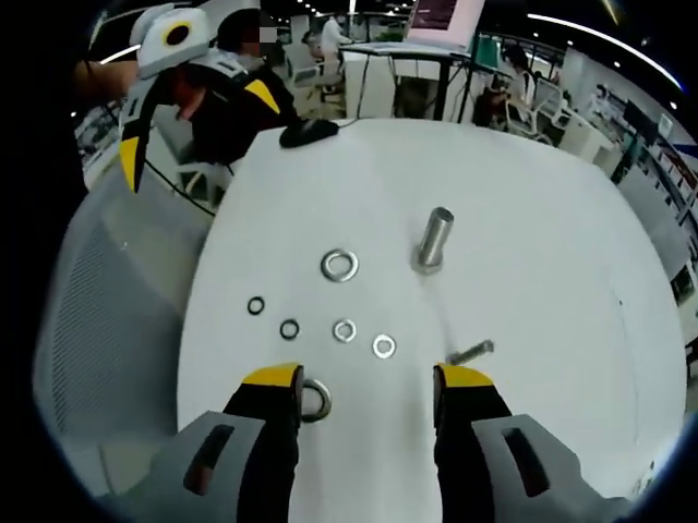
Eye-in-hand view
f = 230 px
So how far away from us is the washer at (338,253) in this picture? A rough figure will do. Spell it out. Twenty-two centimetres
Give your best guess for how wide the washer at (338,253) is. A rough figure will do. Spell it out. Three centimetres
